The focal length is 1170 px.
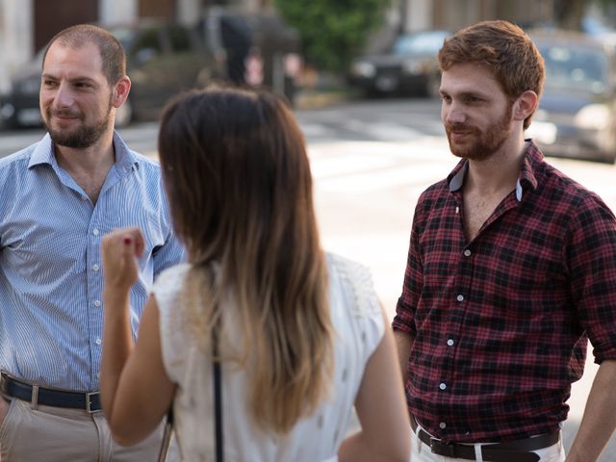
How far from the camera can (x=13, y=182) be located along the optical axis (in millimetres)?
3426

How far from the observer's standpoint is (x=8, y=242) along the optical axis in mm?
3381

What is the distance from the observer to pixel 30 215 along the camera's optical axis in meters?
3.37

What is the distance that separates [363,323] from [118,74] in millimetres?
1614

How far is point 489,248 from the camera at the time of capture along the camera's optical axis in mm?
3033

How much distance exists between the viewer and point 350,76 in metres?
28.3

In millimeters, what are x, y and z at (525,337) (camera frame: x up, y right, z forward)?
(-267, 545, 2938)

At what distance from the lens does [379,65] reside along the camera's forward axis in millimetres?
26906

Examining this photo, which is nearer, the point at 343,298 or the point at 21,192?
the point at 343,298

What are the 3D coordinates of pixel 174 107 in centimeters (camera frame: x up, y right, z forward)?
(24, -26, 225)

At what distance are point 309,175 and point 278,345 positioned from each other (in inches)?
13.4

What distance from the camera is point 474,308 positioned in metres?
3.00

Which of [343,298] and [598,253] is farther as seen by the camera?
[598,253]

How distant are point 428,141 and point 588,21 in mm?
39703

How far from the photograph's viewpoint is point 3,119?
17.8m

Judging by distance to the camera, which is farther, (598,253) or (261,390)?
(598,253)

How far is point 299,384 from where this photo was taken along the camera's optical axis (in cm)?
217

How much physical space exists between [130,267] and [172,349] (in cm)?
21

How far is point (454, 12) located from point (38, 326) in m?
42.4

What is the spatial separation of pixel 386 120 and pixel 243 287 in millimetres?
19472

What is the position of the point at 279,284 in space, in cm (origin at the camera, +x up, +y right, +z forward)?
(-10, -5, 220)

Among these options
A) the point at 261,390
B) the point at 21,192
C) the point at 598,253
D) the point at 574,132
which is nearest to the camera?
the point at 261,390

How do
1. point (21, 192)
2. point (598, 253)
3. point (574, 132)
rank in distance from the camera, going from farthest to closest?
point (574, 132) → point (21, 192) → point (598, 253)
